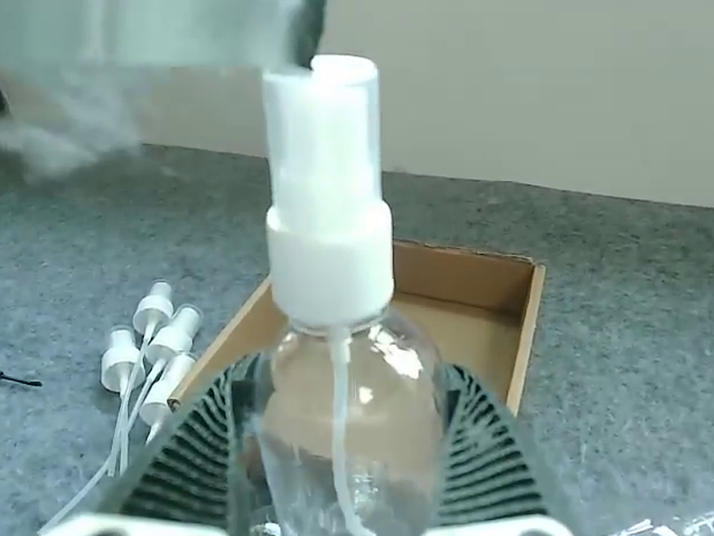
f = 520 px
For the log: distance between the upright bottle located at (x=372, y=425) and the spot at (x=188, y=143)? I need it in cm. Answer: About 53.0 centimetres
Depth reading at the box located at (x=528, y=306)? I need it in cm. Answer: About 26.8 centimetres
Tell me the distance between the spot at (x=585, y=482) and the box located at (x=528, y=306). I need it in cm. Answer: About 8.6 centimetres
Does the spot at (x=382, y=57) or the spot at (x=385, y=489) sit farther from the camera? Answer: The spot at (x=382, y=57)
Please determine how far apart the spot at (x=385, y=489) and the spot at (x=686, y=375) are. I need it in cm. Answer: About 23.8 centimetres
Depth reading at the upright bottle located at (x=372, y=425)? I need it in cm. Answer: About 10.1 centimetres
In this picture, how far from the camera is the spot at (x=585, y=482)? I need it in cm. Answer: About 23.3 centimetres
